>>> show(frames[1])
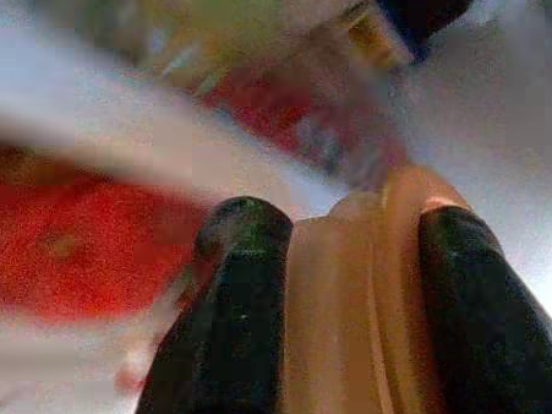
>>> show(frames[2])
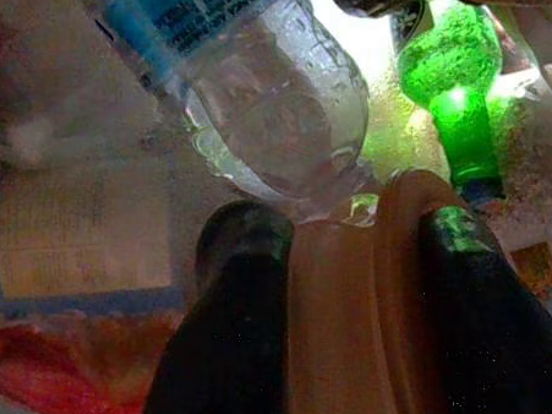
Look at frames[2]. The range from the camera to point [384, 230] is 80 millimetres.
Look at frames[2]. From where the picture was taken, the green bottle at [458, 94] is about 317 millimetres away.
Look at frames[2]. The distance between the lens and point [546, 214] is 305 millimetres.
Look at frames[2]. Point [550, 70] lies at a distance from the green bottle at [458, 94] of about 56 millimetres.
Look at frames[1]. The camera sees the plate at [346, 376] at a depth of 71 millimetres.
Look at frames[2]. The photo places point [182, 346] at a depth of 65 millimetres.
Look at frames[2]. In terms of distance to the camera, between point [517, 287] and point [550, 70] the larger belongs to point [550, 70].
